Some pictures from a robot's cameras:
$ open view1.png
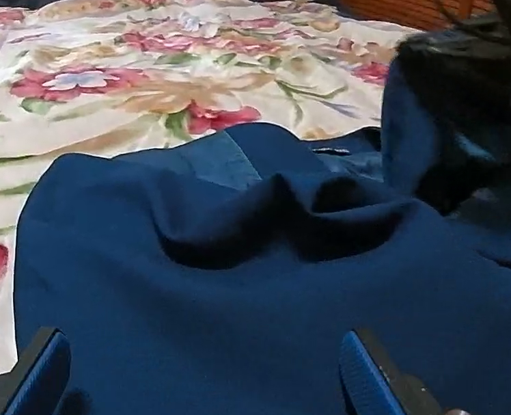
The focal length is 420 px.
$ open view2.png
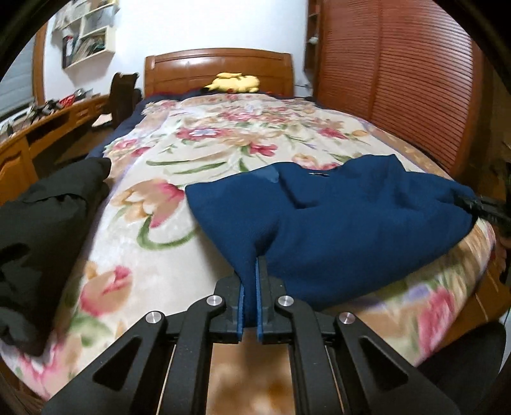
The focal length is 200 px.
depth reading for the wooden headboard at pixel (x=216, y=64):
1.370 m
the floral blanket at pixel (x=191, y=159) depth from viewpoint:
0.457 m
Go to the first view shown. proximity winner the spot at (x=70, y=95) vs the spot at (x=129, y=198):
the spot at (x=129, y=198)
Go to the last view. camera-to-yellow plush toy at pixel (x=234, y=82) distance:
1.353 m
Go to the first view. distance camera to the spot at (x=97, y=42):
0.785 m
